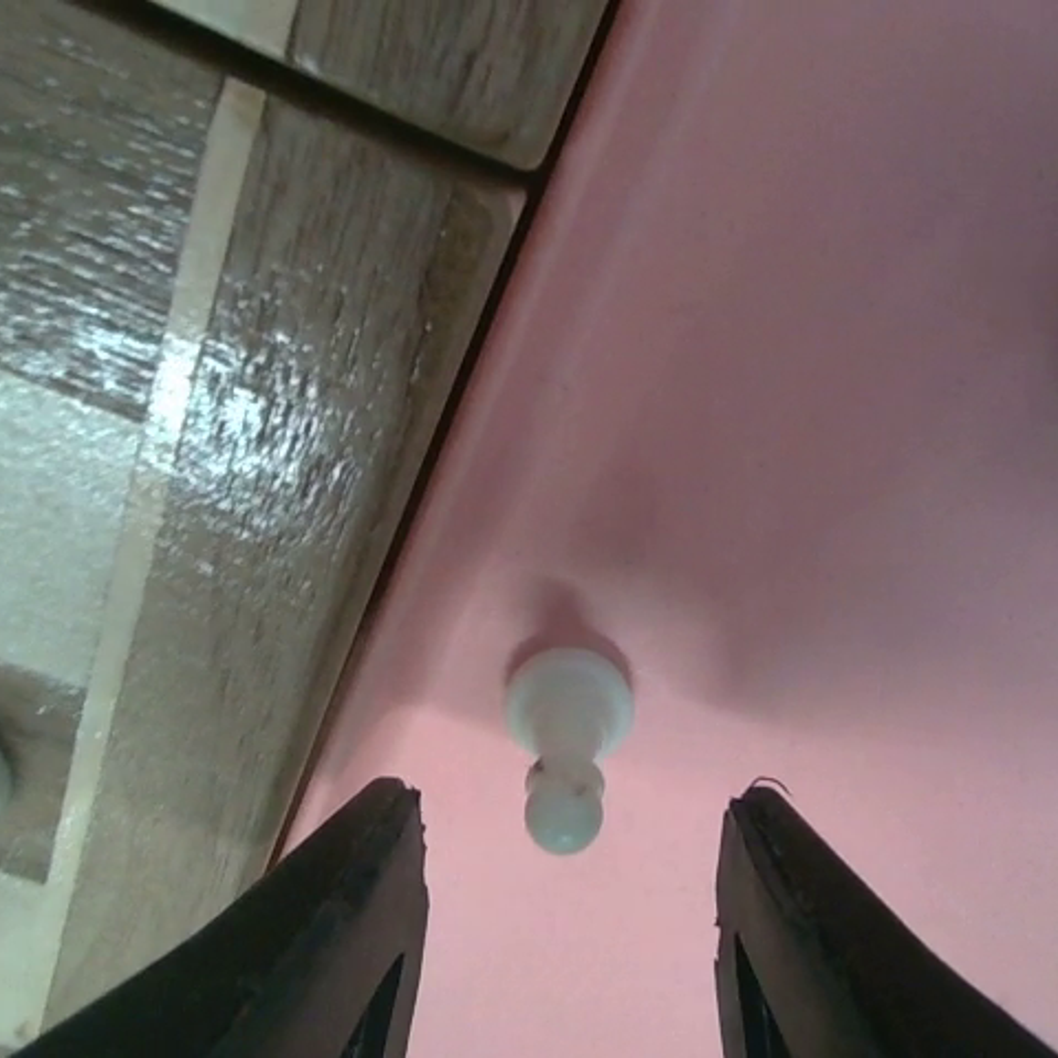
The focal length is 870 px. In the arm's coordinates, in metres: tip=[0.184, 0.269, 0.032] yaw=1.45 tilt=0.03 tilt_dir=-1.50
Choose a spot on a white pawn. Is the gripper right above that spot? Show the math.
White pawn: pixel (565, 699)
Spot straight below the gripper: (579, 833)
Gap right in the picture ≈ -0.001 m
Gap up in the picture ≈ 0.010 m
Picture right, in the arm's axes = (cos(yaw), sin(yaw)) = (cos(1.45), sin(1.45)) = (0.121, 0.993)
Picture up, in the arm's axes = (-sin(yaw), cos(yaw)) = (-0.993, 0.121)
Move = gap right × picture right + gap up × picture up = -0.001 × (0.121, 0.993) + 0.010 × (-0.993, 0.121) = (-0.010, 0.000) m
Target = tip + move = (0.184, 0.269) + (-0.010, 0.000) = (0.174, 0.269) m
Distance to move = √((-0.010)² + 0.000²) = 0.010 m
Lined up (within 0.02 m)? 0.010 < 0.02, so yes
